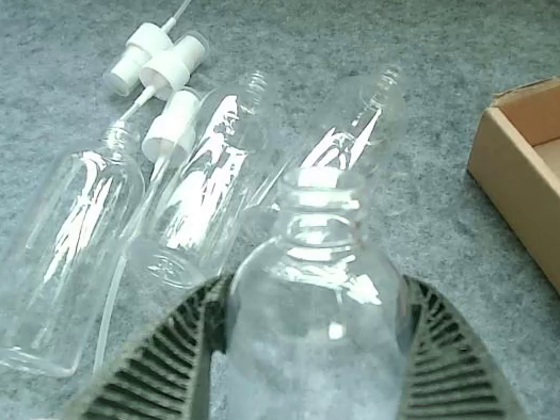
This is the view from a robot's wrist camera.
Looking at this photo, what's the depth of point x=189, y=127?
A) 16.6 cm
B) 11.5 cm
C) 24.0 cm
C

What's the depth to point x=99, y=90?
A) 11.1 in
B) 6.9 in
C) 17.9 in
A

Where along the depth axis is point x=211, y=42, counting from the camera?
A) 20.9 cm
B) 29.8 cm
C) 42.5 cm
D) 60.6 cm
B

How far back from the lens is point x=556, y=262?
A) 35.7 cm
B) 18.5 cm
B

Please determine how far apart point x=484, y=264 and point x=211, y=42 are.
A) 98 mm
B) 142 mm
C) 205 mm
C

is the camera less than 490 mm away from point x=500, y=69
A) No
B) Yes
B

